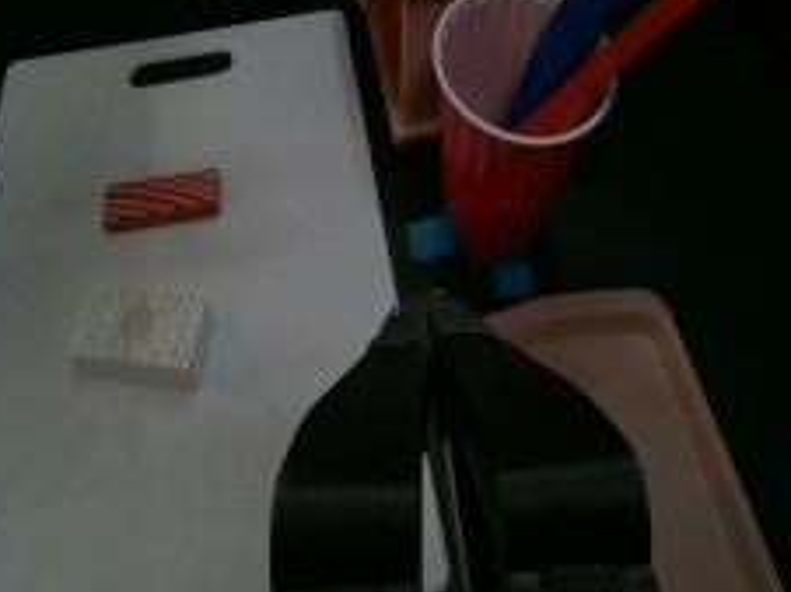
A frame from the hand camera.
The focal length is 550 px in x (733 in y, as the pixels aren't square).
How long is the small pale block at (124,334), measured along its longest visible side in cm? Reply in plain English. Based on the photo, the length of the small pale block at (124,334) is estimated at 8.4 centimeters.
In this picture, how far from the camera is the white cutting board at (106,537) in cm? Reply in plain English. The distance between the lens and the white cutting board at (106,537) is 29.6 centimeters.
The small pale block at (124,334) is how far from the camera in cm? Reply in plain English. From the look of it, the small pale block at (124,334) is 34.4 centimeters from the camera.
